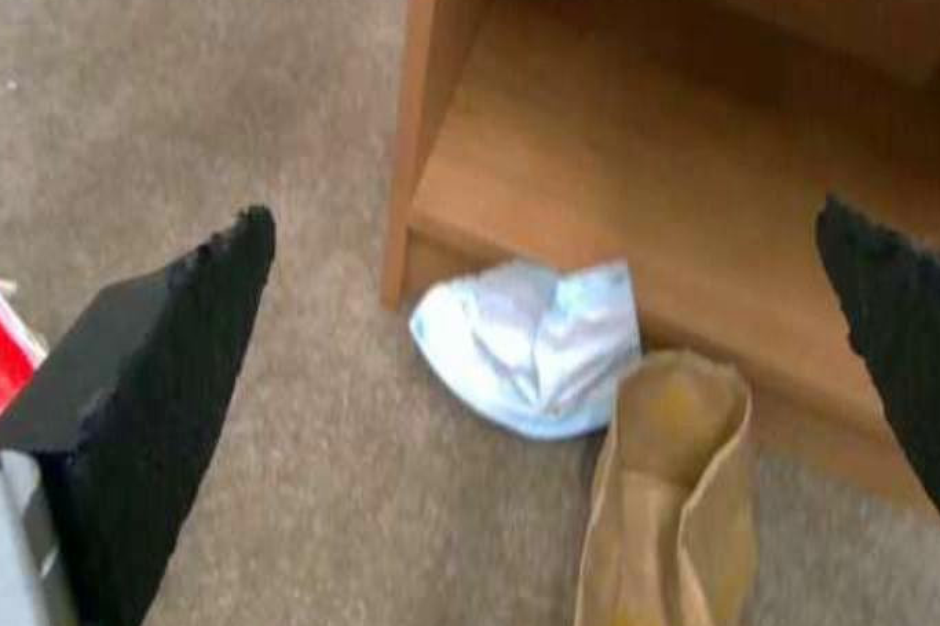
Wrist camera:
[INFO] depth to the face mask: 15 inches.
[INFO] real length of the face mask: 5 inches.
